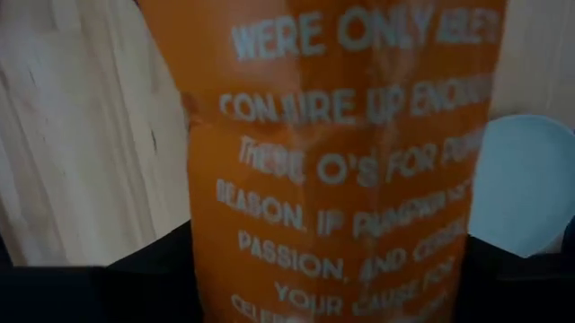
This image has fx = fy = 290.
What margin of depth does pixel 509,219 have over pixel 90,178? approximately 5.3 centimeters
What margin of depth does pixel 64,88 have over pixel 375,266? approximately 24.1 centimeters
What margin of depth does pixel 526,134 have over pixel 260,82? approximately 28.9 centimeters
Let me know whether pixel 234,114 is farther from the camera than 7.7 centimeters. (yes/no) no
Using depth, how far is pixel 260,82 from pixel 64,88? approximately 33.9 centimeters
